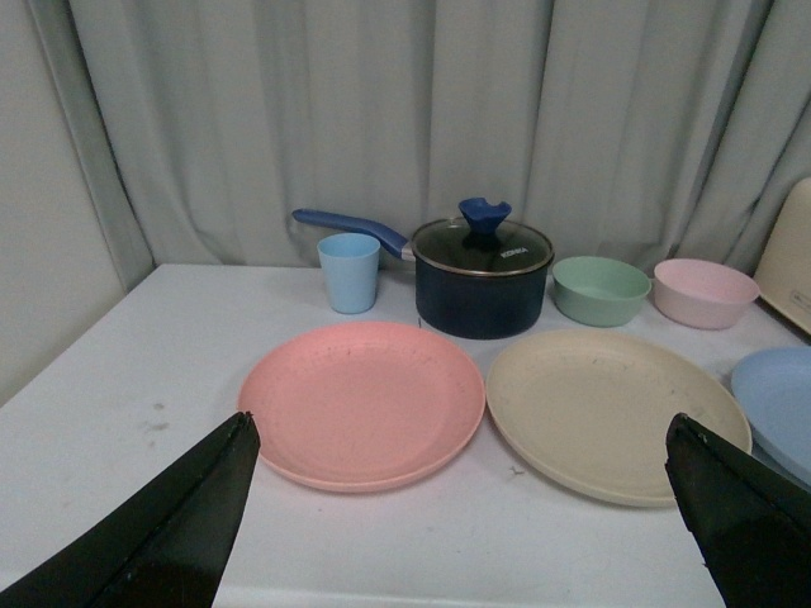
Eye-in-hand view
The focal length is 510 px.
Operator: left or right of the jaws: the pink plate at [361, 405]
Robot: left
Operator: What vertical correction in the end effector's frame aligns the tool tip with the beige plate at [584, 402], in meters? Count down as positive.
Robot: 0.249
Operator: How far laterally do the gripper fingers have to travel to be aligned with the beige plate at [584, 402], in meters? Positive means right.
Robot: 0.165
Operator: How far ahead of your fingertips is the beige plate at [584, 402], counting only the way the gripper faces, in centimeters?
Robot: 29.9
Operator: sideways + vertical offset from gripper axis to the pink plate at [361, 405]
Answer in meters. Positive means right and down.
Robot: -0.049, 0.250
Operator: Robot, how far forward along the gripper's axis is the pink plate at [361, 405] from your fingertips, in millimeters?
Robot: 296
